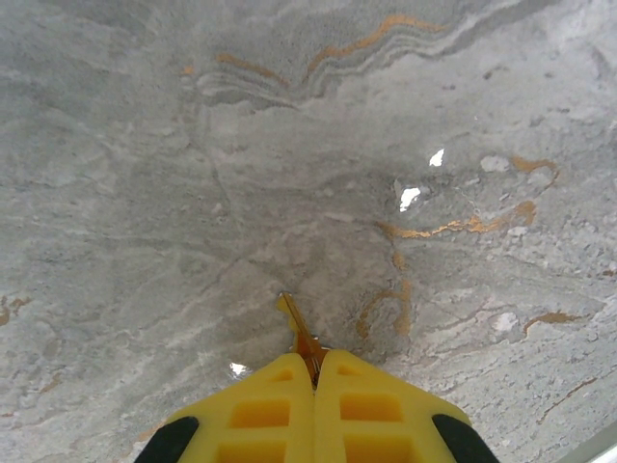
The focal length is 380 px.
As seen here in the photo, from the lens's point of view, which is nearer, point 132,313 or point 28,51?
point 28,51

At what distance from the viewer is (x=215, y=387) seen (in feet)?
0.32

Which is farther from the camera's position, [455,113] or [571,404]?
[571,404]

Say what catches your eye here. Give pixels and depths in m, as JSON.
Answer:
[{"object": "small thin brass-coloured key", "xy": [300, 334], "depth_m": 0.092}]

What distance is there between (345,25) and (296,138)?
0.073 feet

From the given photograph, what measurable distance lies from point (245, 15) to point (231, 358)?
7.5 centimetres

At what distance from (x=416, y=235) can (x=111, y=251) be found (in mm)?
67

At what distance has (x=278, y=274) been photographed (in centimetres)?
8.6

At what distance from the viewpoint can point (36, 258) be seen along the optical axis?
3.19 inches

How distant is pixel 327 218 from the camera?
8.2cm

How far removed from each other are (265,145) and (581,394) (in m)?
0.11

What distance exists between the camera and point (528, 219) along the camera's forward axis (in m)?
0.08

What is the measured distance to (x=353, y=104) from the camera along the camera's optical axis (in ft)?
0.24

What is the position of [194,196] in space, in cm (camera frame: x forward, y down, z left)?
(7.8, -0.7, 2.4)

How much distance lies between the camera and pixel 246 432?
6.0 cm

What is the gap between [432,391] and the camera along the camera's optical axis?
0.10 m

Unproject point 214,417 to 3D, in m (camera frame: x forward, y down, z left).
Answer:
(0.065, 0.032, 0.017)
